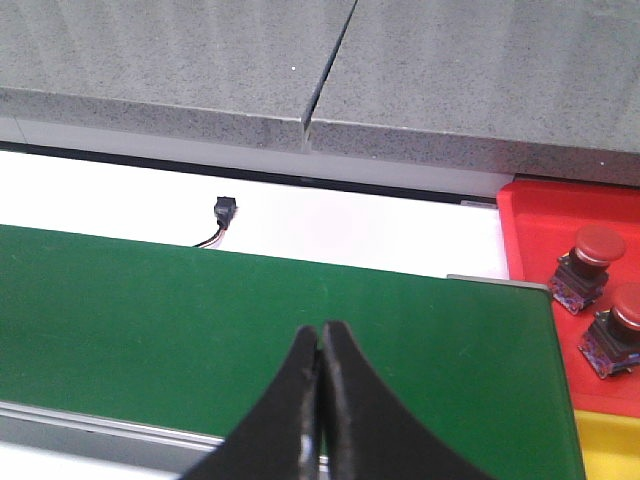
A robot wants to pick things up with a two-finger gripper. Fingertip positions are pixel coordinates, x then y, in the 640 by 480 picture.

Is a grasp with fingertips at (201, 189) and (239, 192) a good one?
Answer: No

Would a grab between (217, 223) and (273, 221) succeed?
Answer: No

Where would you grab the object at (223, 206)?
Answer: [[198, 213], [253, 213]]

